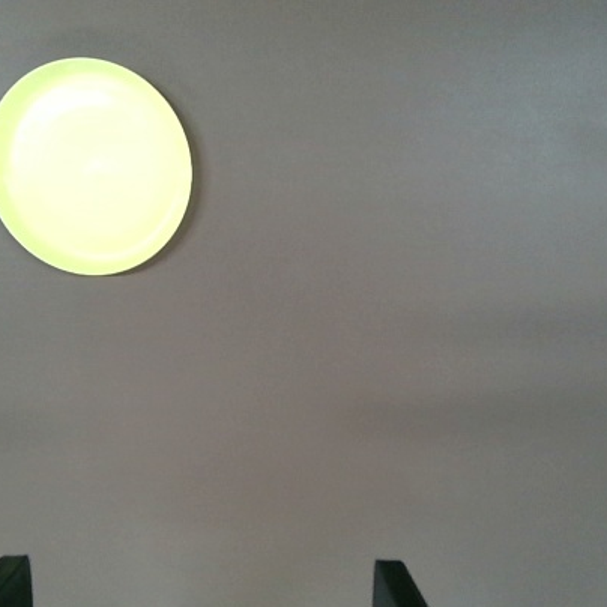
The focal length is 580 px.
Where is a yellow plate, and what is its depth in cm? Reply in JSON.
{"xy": [87, 166], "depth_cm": 52.8}
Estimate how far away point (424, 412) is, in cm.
59.9
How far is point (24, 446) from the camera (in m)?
0.612
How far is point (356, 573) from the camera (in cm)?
65.3
